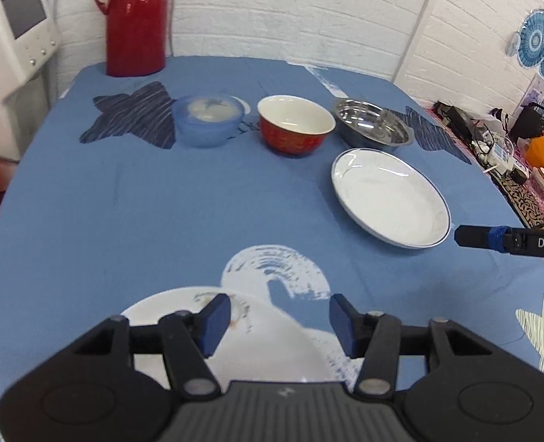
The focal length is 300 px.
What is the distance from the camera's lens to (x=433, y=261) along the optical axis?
336 mm

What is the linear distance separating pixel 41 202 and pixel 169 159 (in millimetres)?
177

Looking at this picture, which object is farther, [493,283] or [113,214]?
[493,283]

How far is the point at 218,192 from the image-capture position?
13.46 inches

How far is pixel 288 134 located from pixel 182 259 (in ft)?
0.662

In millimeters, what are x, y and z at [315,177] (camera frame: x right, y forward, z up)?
(59, 395, 59)

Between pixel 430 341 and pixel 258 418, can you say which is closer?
pixel 258 418

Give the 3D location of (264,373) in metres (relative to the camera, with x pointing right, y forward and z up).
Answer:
(-0.007, 0.209, -0.117)

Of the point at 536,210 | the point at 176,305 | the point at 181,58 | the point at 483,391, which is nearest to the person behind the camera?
the point at 483,391

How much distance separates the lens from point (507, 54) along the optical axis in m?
0.779

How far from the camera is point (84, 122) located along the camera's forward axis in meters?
0.391

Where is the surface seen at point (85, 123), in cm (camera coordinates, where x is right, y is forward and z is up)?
(-29.8, 38.9, 15.6)

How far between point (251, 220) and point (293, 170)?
11.0 cm

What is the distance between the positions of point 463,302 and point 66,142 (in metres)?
0.583

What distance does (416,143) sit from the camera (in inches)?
21.28

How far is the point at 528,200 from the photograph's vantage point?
72.4 centimetres

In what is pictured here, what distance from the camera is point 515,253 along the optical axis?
0.155 meters

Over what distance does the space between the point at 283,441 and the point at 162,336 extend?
53 millimetres

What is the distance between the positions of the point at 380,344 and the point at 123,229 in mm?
278

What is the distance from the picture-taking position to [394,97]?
2.322 ft

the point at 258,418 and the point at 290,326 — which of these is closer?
the point at 258,418

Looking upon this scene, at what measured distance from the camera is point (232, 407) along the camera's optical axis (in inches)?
2.07

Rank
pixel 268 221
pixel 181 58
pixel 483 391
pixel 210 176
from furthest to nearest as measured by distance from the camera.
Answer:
pixel 181 58
pixel 210 176
pixel 268 221
pixel 483 391
